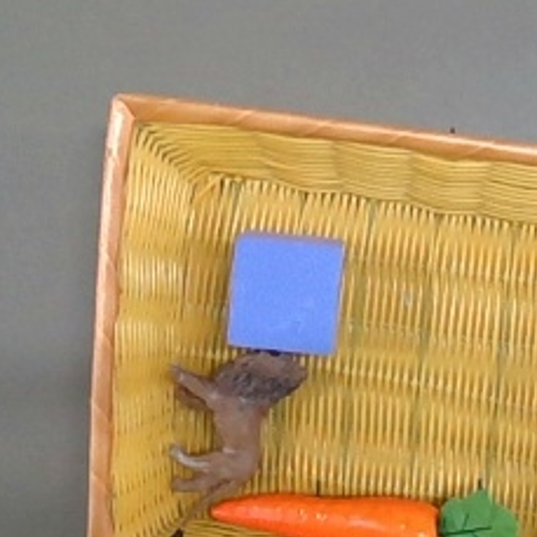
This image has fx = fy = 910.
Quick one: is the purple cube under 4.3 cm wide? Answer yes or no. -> no
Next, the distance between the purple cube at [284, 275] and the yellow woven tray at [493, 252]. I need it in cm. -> 13.5
